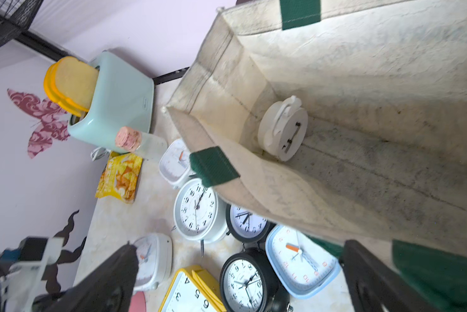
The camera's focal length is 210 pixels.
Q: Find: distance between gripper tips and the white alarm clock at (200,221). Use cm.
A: Roughly 32.1 cm.
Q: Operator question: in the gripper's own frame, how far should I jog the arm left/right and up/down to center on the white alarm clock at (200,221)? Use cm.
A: 7.6 cm left and 22.1 cm down.
